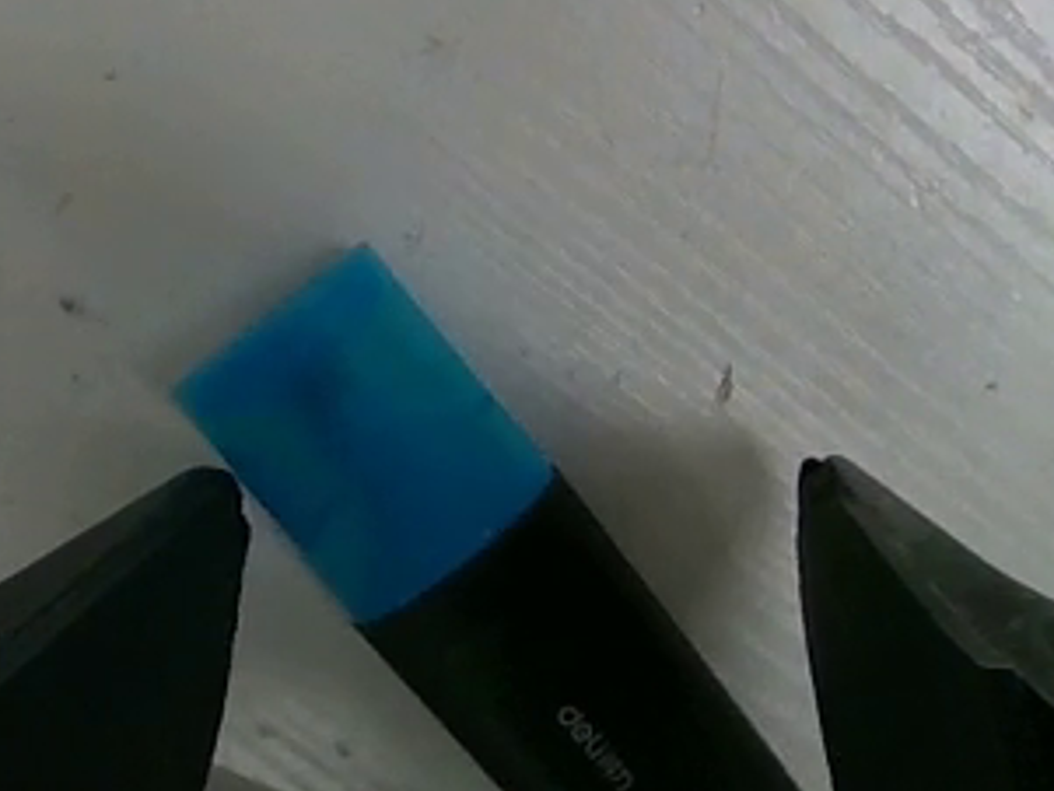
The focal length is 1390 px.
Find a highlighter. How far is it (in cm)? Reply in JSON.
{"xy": [470, 565], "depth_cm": 14.2}
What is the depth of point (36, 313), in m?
0.149
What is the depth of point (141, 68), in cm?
14.6
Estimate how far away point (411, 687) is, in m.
0.148
